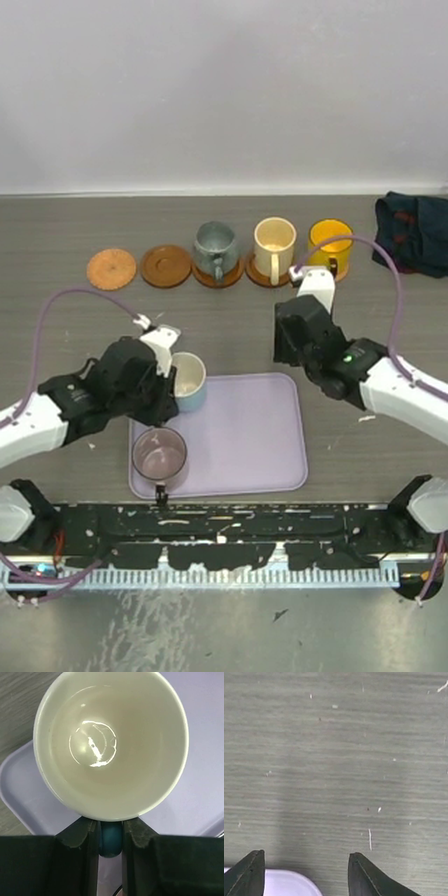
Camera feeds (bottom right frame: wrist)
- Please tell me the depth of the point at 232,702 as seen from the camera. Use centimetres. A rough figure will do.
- The point at 232,702 sits about 27 cm away.
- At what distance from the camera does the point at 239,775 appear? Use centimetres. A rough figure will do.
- Somewhere near 26 cm.
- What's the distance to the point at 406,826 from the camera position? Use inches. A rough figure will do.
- Depth: 10 in.
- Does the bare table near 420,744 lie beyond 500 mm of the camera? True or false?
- false
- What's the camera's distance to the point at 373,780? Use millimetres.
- Depth: 260 mm.
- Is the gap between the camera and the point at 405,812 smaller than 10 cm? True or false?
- false
